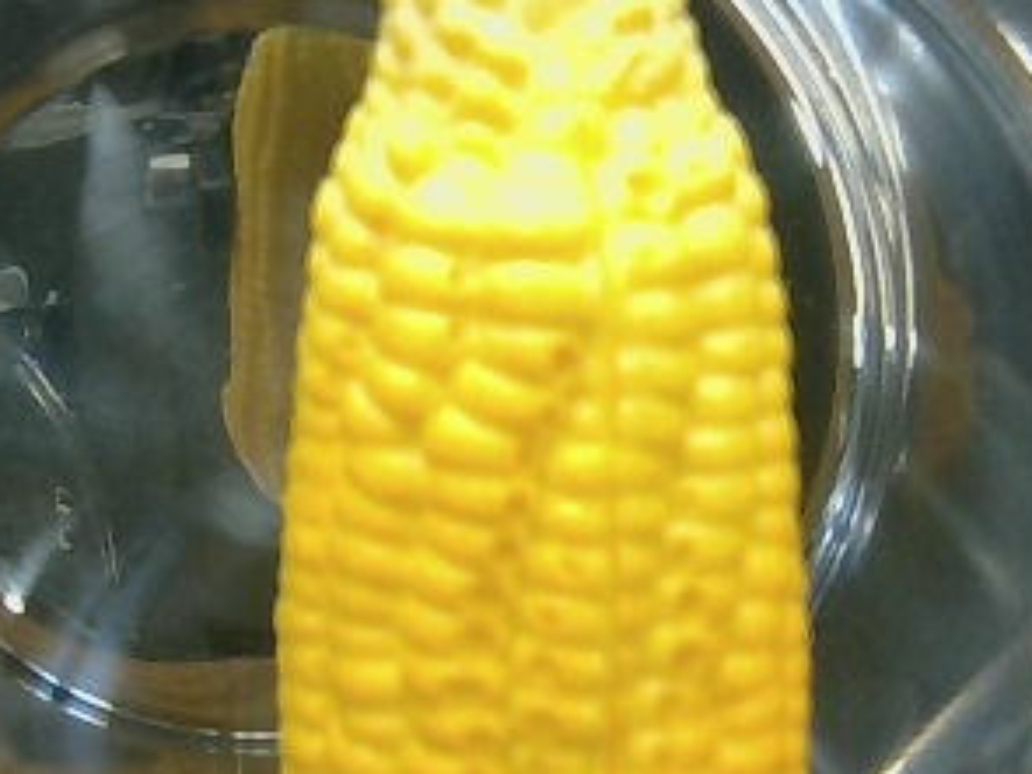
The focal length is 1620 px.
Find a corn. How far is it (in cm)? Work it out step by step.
Position in the image: (543, 565)
Edges: (292, 448), (792, 448)
Apparent span = 792 - 292 = 500 px
Actual span ≈ 4.5 cm
Distance from the camera = focal length * actual span / apparent span = 1620 * 4.5 / 500 = 14.6 cm
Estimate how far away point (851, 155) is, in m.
0.230
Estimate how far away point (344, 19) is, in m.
0.252
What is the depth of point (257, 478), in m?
0.281
